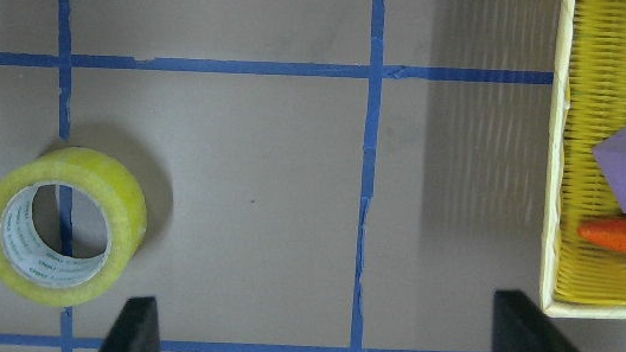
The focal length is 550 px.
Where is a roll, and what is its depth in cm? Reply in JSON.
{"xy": [43, 275], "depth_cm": 41.6}
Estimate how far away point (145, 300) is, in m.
0.143
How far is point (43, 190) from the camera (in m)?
0.447
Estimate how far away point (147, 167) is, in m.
0.443
